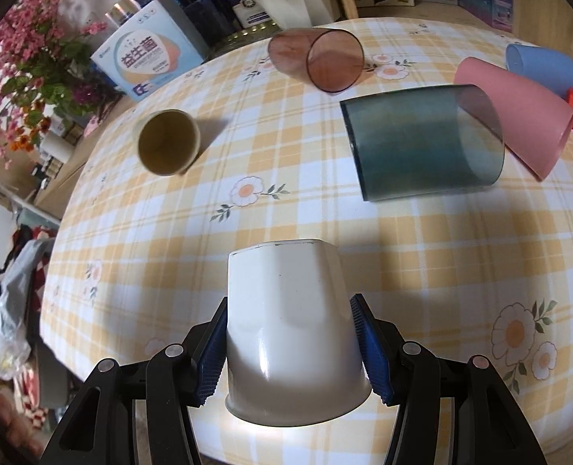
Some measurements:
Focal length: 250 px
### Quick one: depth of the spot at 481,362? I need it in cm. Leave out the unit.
5.3

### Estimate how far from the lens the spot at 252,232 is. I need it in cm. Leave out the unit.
18.5

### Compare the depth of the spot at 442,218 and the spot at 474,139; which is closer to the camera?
spot at 474,139

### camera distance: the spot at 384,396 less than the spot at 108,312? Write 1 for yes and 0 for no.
1

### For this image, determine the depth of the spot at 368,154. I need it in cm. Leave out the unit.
11.5

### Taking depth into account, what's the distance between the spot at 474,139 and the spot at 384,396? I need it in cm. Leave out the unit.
12.8

